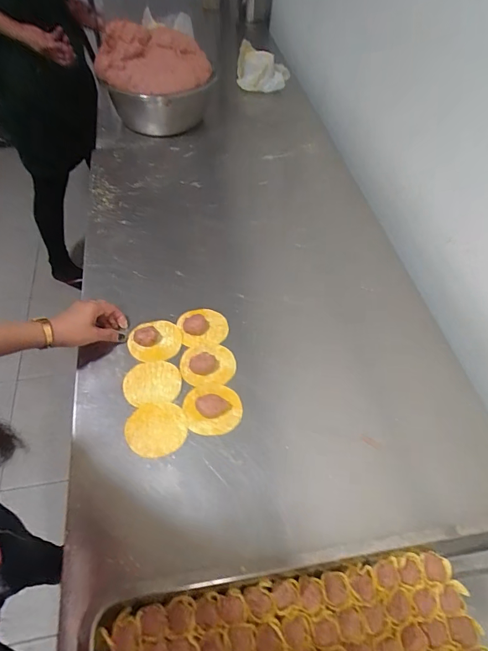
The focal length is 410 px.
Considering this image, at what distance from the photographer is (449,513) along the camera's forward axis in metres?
0.49

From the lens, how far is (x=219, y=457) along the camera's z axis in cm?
56.1

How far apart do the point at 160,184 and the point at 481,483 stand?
80.6 centimetres

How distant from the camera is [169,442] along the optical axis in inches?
22.30

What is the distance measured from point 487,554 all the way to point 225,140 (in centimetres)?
106.8

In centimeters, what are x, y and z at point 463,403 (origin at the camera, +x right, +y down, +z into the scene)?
(33.7, 11.9, 62.9)

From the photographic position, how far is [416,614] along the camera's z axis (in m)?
0.44

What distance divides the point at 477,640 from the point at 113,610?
1.249ft

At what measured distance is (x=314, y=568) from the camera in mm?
458

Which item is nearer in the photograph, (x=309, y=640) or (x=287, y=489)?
(x=309, y=640)

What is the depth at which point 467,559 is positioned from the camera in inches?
19.81

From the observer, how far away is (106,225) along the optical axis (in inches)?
32.83

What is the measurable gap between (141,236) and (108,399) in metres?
0.36

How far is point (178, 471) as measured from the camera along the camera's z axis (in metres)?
0.55

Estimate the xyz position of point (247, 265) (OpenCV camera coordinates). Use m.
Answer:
(0.006, -0.114, 0.777)

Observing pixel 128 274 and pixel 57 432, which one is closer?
pixel 128 274

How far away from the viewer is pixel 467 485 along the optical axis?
0.53m

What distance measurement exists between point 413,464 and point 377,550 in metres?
0.14

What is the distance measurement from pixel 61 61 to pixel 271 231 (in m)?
0.92

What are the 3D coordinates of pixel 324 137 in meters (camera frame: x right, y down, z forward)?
(0.225, -0.528, 1.147)

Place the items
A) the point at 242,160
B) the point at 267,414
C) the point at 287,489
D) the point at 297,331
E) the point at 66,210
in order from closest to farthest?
1. the point at 287,489
2. the point at 267,414
3. the point at 297,331
4. the point at 242,160
5. the point at 66,210

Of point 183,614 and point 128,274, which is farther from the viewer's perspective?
point 128,274

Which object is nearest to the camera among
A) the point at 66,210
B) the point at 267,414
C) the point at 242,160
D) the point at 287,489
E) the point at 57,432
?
the point at 287,489
